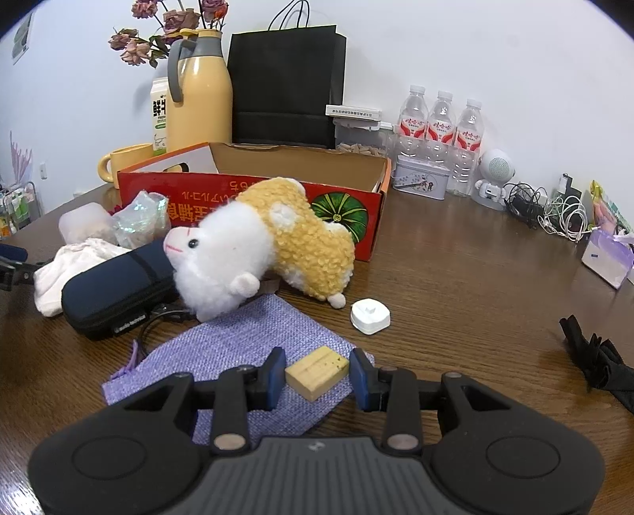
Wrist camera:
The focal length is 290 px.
Is the black paper bag at pixel <285, 79> farther from the camera than the purple woven pouch at pixel <246, 344>, or is it the other way around?
Options: the purple woven pouch | the black paper bag
Answer: the black paper bag
Is the navy zip case at pixel <115, 285> farther from the camera than the small wooden block at pixel <317, 372>, or is it the other way around?
Options: the navy zip case | the small wooden block
Answer: the navy zip case
Is the white-and-yellow plush toy at pixel <258, 246> farther from the camera than the tin at pixel <419, 178>, or is it the other way around?
Options: the tin | the white-and-yellow plush toy
Answer: the tin
Is the spot at pixel <276, 59> farther from the camera than the small white plug at pixel <370, 314>, or is it the other way around?
Options: the small white plug at pixel <370, 314> | the spot at pixel <276, 59>
Answer: the spot at pixel <276, 59>
